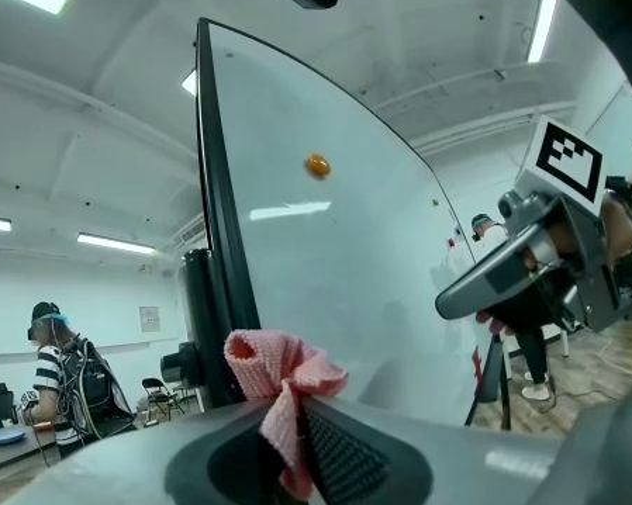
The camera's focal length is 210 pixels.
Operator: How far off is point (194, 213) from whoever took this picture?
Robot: That's 317.5 cm.
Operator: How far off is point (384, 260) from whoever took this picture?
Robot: That's 25.8 cm.
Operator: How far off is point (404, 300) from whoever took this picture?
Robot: That's 25.9 cm.
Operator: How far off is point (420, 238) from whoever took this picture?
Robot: That's 40.5 cm.
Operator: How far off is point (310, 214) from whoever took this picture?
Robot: That's 19.3 cm.
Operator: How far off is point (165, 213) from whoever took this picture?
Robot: That's 291.1 cm.
